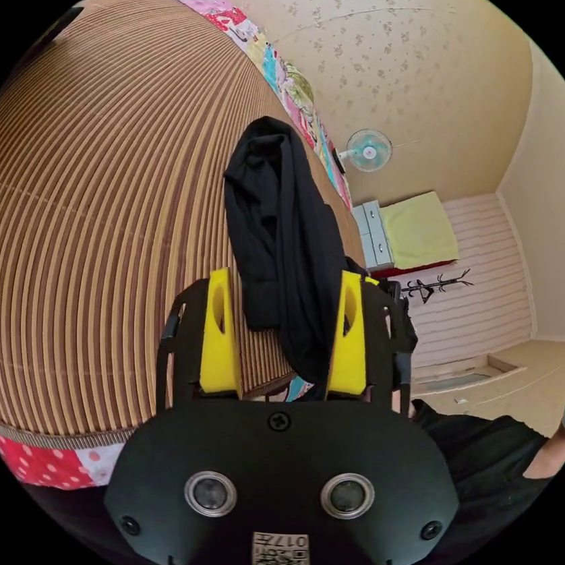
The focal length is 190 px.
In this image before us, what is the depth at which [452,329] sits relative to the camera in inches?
70.30

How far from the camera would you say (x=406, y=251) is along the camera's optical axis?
1965 mm

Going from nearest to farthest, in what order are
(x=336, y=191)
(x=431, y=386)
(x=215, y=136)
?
(x=215, y=136) < (x=336, y=191) < (x=431, y=386)

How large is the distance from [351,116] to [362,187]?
947mm

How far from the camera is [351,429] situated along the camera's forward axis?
0.147ft

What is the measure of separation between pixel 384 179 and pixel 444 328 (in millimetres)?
1973

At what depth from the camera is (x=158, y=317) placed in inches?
5.46

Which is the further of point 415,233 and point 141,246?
point 415,233

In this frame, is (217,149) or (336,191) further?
(336,191)

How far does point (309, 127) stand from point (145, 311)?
1.06 meters

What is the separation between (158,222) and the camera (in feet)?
0.48

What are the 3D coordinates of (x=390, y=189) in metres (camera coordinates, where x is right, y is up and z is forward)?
(1.317, 1.117, 1.915)

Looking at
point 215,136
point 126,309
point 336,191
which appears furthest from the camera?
point 336,191

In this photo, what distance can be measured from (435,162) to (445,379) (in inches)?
97.76

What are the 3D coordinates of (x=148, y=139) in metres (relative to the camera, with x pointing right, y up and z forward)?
(-0.141, 0.145, 0.133)

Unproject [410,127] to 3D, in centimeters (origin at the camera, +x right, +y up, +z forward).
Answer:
(110.0, 132.0, 104.8)

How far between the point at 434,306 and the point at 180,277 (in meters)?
2.71

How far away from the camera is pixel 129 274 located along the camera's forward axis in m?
0.12

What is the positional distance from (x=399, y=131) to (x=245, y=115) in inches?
66.04

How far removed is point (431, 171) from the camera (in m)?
1.52

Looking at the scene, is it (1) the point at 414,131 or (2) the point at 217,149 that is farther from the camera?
(1) the point at 414,131

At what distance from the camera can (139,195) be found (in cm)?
13.1

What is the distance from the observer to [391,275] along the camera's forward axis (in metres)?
2.20
